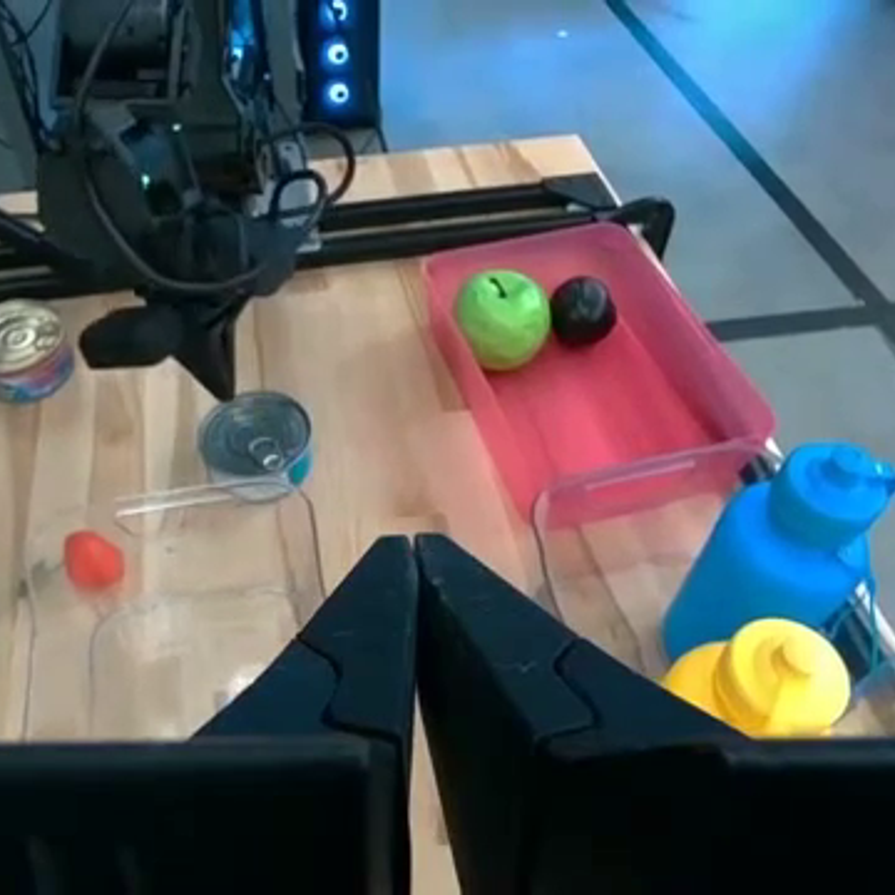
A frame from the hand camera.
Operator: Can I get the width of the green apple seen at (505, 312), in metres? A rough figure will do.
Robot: 0.07 m
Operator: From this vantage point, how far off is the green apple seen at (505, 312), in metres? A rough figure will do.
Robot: 0.64 m
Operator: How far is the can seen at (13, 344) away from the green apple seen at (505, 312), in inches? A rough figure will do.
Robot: 16 in
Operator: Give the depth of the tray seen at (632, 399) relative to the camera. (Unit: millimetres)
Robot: 666 mm
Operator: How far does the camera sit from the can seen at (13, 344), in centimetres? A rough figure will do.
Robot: 66 cm
